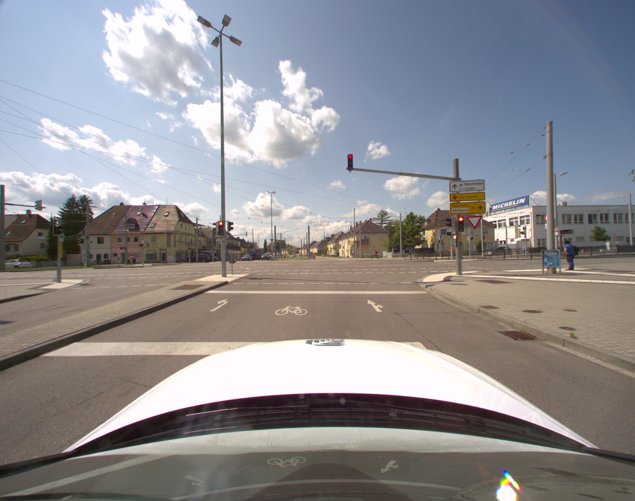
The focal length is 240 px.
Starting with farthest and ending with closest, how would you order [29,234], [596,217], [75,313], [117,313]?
[596,217], [29,234], [75,313], [117,313]

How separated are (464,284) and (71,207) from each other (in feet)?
378

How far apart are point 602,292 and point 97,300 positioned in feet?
51.4

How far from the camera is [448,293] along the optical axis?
776cm

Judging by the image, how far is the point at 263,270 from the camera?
1693 cm

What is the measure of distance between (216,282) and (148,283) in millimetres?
4636

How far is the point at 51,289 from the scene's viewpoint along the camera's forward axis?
35.3 feet

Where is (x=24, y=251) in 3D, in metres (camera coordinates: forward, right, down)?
(47.66, -59.58, 0.50)

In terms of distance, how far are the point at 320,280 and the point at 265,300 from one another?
187 inches

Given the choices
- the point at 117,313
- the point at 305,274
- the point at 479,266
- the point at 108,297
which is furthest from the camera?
the point at 479,266

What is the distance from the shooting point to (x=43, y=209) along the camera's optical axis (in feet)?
67.6

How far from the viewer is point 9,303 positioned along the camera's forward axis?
26.4 ft

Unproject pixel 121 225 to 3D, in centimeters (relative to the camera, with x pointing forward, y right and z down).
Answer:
(4954, -4172, -489)

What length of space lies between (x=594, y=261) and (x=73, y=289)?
3518 centimetres

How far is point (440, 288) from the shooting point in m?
8.61

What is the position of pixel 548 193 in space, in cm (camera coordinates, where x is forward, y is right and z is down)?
(1234, 1174, -288)

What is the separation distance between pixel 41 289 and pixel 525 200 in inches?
2830

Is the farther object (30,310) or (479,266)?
(479,266)

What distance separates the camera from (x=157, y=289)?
28.5ft

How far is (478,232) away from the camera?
48.8m

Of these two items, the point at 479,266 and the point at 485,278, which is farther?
the point at 479,266

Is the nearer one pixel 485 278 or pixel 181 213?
pixel 485 278

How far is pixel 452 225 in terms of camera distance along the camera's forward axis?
1898 inches
